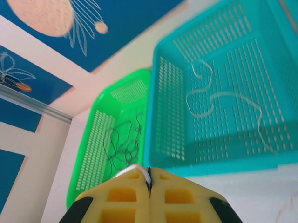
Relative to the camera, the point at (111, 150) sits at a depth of 57.4 centimetres.
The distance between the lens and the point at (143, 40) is 54.2 centimetres.
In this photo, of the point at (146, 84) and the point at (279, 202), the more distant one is the point at (146, 84).
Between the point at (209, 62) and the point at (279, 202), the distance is 32.8 centimetres.
